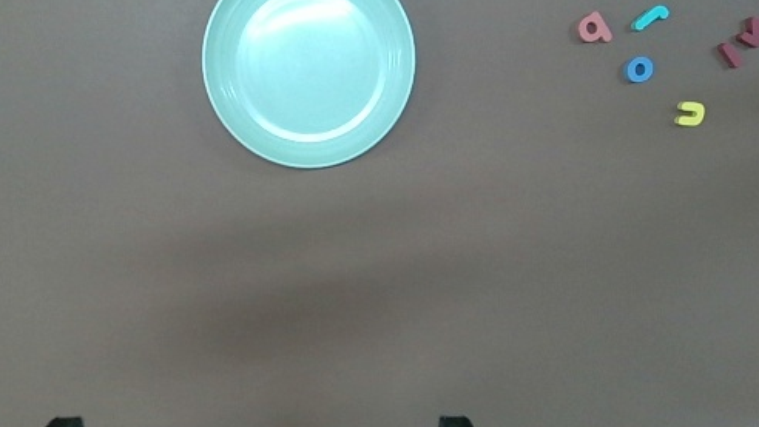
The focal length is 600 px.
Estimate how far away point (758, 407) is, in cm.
66.9
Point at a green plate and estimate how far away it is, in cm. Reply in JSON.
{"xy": [307, 39], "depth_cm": 57.1}
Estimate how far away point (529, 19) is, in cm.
57.4
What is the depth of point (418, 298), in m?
0.633
